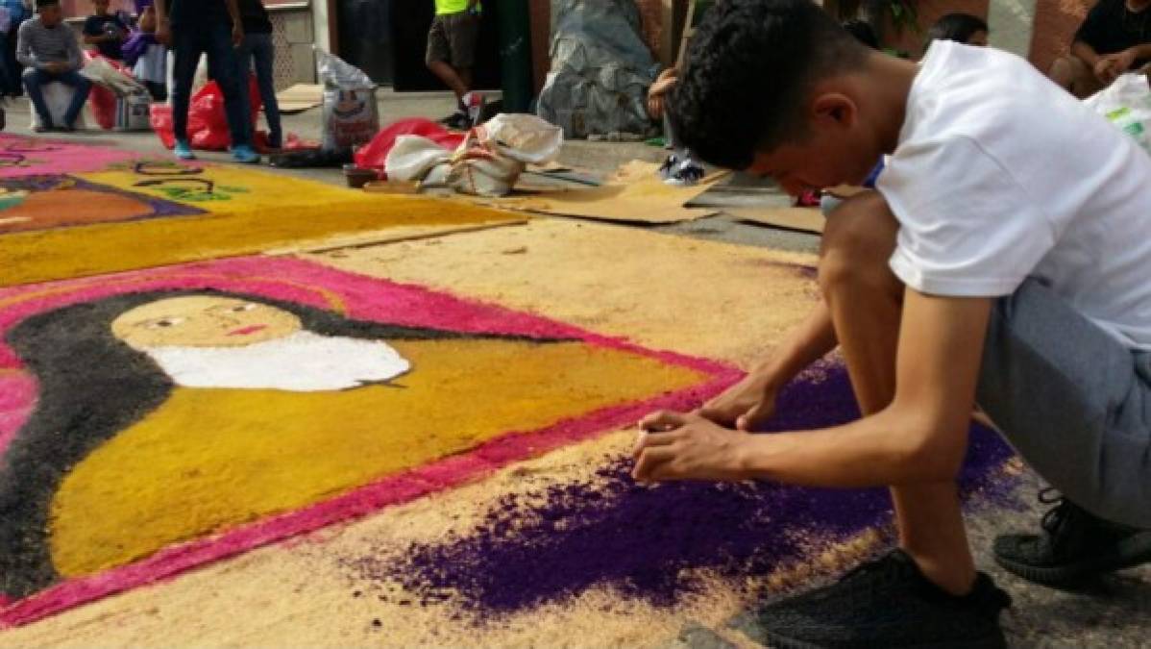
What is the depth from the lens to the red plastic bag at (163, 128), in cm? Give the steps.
Edges: (163, 102), (167, 148)
Actual size parallel to the image plane: about 32.8 cm
Size in the image = sqrt((167 - 163)^2 + (148 - 102)^2) = 46 px
Focal length: about 1060 px
Depth = focal length * actual size / size in the image = 1060 * 32.8 / 46 = 755.8 cm
